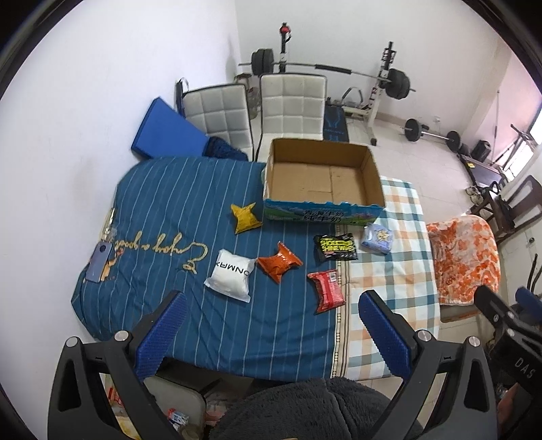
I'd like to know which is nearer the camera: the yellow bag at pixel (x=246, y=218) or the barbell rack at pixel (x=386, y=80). The yellow bag, by the look of it.
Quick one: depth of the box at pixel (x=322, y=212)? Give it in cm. 49.9 centimetres, roughly.
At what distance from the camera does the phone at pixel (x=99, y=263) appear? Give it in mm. It's 474 millimetres away.
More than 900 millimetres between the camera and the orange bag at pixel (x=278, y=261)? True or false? false
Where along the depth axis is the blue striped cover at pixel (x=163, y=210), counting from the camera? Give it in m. 0.571 metres from the camera.
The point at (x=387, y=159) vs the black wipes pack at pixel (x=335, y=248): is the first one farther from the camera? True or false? true
